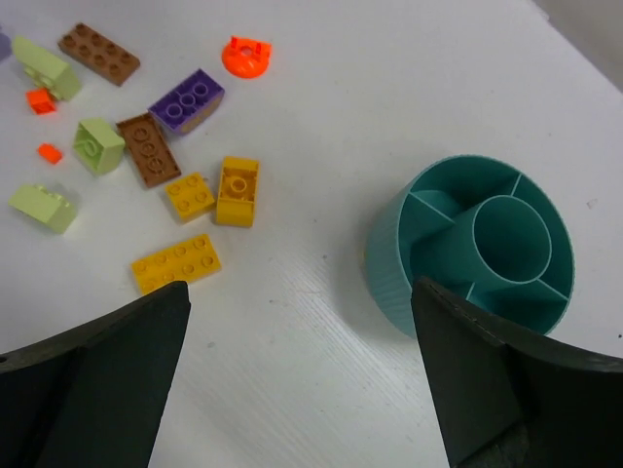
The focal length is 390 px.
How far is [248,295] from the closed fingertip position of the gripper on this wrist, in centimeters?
19.0

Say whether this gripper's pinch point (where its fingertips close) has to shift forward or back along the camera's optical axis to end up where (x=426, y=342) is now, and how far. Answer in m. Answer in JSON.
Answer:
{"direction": "back", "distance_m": 0.020}

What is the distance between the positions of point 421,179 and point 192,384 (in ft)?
0.800

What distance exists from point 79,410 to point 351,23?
0.460 meters

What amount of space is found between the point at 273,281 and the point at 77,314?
156mm

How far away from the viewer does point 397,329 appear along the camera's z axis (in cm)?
35.0

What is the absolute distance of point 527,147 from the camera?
442 mm

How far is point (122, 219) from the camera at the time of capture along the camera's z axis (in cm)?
32.3

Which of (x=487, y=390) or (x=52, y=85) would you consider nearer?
(x=487, y=390)

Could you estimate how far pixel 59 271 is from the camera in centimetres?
30.3

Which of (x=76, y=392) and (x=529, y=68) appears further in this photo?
(x=529, y=68)

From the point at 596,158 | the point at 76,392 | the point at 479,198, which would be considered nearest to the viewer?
the point at 76,392

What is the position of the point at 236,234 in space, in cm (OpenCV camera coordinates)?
(-6.8, -0.2, 34.1)

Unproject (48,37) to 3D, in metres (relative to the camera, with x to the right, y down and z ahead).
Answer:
(-0.245, -0.184, 0.351)

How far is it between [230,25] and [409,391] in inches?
15.70

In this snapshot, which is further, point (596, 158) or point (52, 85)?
point (596, 158)

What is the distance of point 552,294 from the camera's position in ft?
0.944

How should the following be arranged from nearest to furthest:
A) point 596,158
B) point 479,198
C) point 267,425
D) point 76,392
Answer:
1. point 76,392
2. point 267,425
3. point 479,198
4. point 596,158

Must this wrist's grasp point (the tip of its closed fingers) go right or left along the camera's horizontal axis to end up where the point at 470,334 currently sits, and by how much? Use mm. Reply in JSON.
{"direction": "right", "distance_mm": 43}

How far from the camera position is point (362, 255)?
362 millimetres

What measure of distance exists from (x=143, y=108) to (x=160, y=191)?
8.3 cm

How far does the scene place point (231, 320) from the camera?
32.1 centimetres

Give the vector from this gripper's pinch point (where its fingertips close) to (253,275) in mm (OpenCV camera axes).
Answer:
(-47, 14, 186)

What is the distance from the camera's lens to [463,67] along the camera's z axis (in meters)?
0.453

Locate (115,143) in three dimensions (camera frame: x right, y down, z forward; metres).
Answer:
(-0.160, -0.075, 0.308)

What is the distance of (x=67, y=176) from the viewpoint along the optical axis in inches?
12.71

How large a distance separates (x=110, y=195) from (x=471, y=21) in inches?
18.26
